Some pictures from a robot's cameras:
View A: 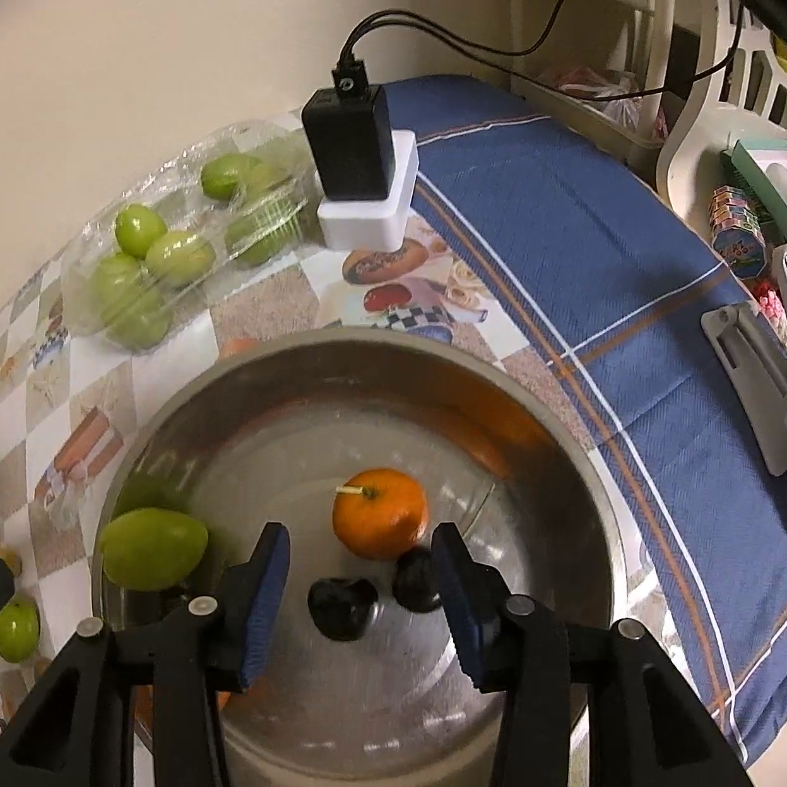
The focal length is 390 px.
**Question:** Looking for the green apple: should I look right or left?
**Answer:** Left.

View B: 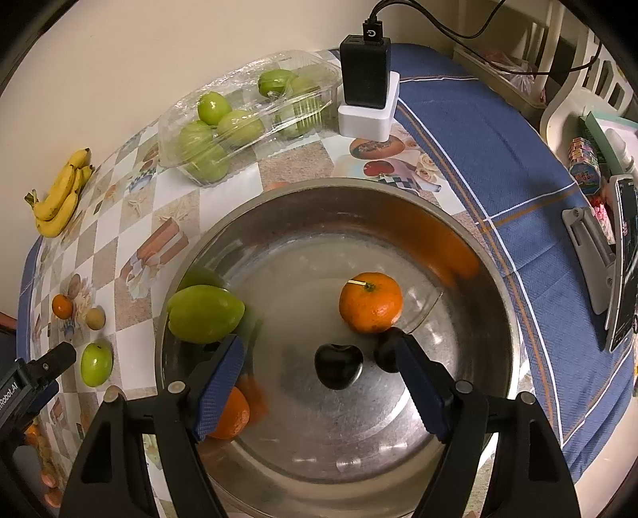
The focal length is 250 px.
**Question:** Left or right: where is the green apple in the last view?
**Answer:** Left.

